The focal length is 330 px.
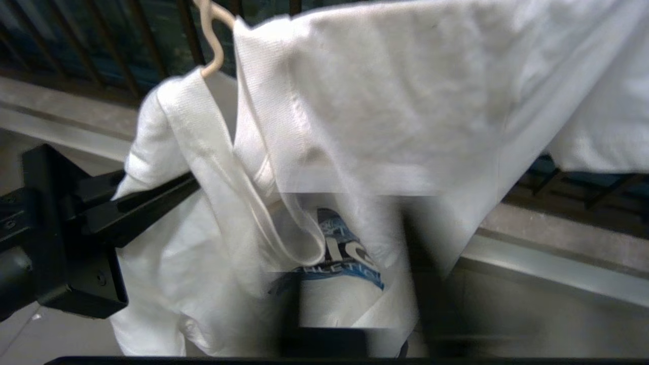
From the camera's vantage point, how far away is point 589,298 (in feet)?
3.29

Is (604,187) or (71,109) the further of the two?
(71,109)

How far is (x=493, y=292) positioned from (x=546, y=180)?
406mm

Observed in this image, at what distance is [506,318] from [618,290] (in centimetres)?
32.4

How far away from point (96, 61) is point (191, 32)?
1.488 ft

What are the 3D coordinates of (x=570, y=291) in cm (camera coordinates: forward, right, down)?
(101.4, 75.3, 33.0)

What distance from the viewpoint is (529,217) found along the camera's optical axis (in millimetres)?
847

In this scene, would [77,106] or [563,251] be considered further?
[77,106]

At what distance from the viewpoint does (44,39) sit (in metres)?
1.00

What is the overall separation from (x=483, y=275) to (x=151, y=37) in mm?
1180

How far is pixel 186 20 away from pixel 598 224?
3.679 ft

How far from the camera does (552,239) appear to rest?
2.695ft

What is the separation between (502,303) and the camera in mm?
1001

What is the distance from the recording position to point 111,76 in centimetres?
104.0

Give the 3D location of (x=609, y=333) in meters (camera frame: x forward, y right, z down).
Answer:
(0.953, 0.821, 0.431)

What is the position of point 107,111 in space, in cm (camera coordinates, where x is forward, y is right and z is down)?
(105.2, -70.6, -23.7)

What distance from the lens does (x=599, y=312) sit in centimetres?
98.4

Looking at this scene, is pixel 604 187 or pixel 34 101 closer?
pixel 604 187

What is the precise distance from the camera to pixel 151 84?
1008 mm

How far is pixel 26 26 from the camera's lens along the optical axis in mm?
952

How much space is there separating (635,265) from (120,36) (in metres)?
1.44
